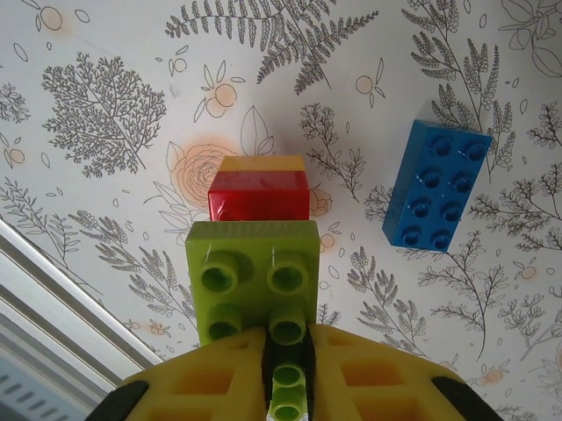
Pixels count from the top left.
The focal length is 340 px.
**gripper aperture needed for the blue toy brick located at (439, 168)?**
3.5 centimeters

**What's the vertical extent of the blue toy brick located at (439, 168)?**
2.3 centimeters

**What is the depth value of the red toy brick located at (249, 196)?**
10.8 centimeters

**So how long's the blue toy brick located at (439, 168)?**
6.0 centimeters

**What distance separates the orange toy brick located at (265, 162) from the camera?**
13.8 centimeters

